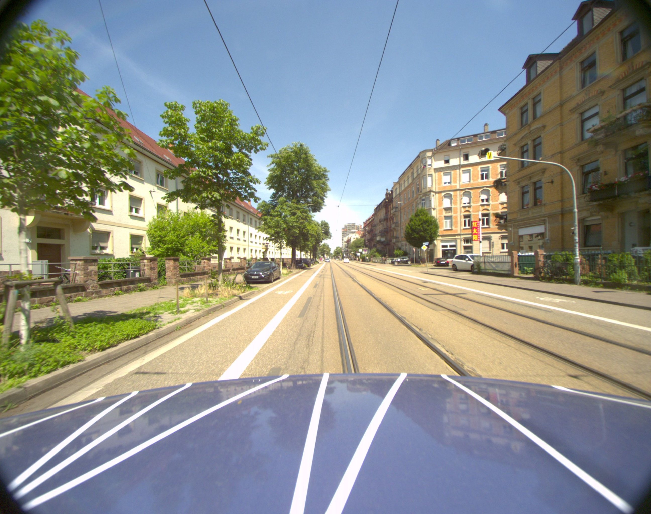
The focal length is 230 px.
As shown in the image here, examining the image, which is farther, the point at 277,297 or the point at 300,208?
the point at 300,208

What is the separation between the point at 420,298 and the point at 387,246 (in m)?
58.0

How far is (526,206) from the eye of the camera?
20.4 meters

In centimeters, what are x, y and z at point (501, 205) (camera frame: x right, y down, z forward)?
(2773, -862, 3625)

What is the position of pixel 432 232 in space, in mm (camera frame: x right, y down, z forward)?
(15919, -4047, 34284)

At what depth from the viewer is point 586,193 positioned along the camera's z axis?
14.2 meters

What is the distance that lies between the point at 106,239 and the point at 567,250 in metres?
32.2

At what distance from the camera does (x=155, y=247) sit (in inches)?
745

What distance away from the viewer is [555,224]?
17.3m

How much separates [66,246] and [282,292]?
41.2 feet

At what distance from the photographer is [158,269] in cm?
1276

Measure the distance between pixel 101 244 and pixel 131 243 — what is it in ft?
7.40

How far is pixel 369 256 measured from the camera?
2700 inches

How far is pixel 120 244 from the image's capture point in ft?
53.0

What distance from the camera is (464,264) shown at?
20.2 metres

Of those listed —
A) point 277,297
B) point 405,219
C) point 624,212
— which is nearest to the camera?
point 277,297

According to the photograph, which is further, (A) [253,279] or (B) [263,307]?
(A) [253,279]

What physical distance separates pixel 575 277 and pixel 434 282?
689 cm

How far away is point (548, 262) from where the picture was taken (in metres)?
13.9

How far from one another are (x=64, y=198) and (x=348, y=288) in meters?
11.1

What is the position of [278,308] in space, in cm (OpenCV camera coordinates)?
(-165, 168, 785)

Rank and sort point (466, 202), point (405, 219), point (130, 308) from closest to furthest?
point (130, 308), point (466, 202), point (405, 219)

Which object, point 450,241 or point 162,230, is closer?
point 162,230
